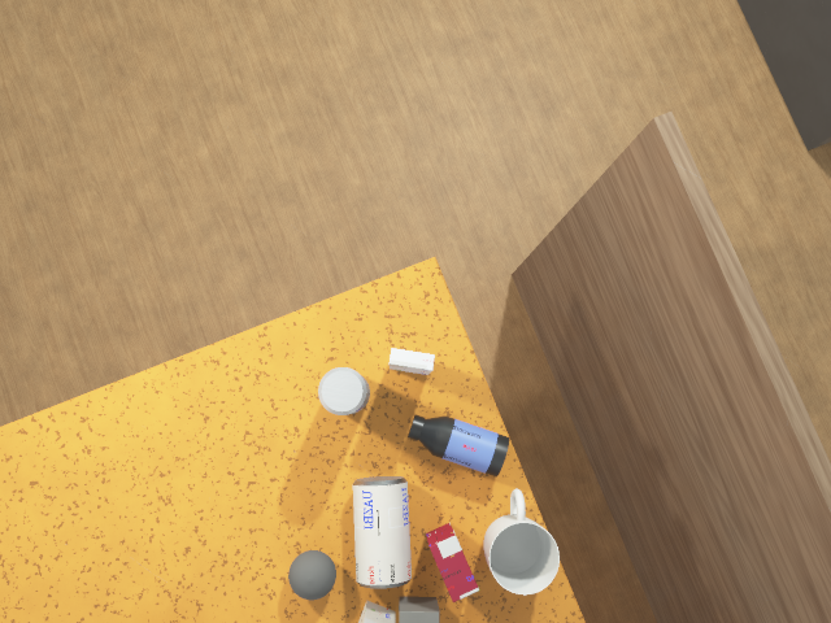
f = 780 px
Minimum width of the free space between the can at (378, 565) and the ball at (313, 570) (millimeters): 24
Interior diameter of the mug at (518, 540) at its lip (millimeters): 78
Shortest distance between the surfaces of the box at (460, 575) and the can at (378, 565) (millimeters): 20
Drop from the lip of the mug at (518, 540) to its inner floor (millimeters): 88
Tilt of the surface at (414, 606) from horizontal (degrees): 89
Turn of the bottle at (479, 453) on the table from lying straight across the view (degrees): 19
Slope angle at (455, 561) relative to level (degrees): 0
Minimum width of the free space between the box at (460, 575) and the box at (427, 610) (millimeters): 21
